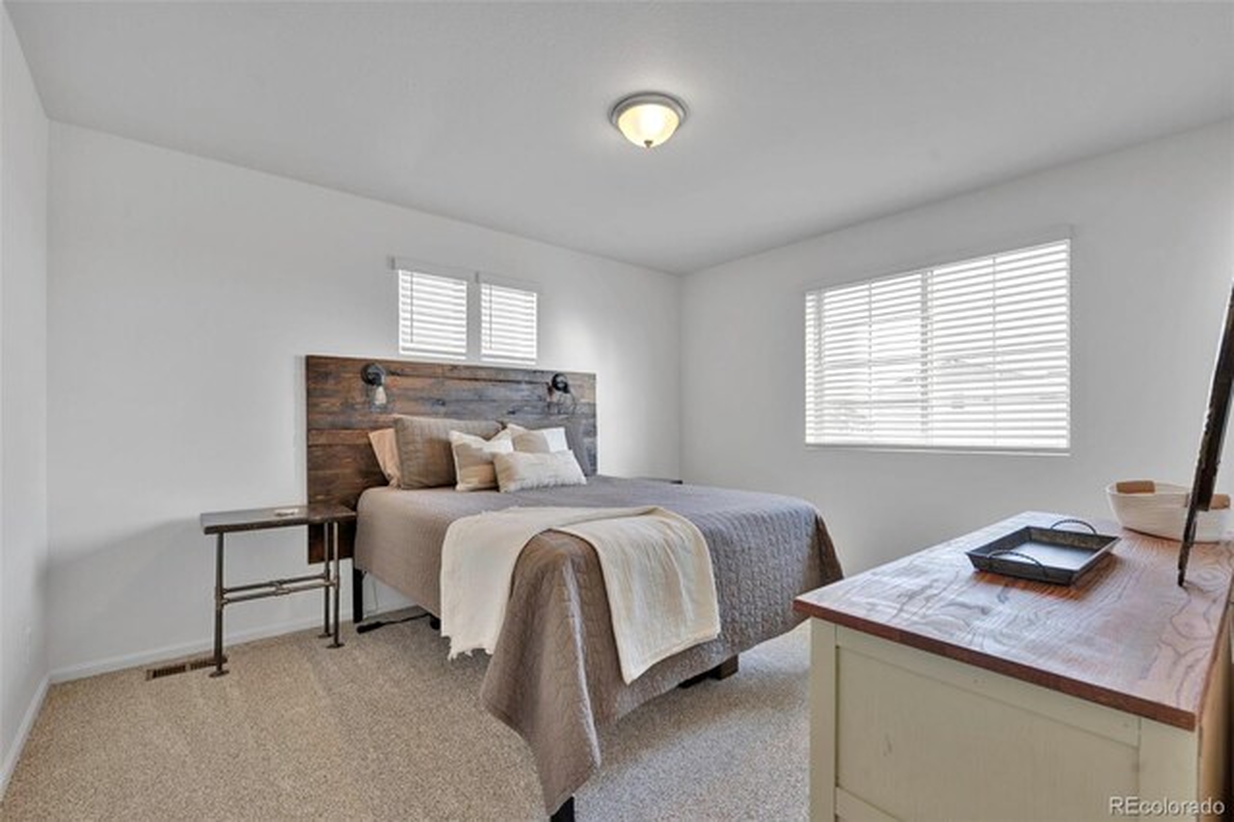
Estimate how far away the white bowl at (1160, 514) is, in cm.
153.2
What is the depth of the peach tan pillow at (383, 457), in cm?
334.5
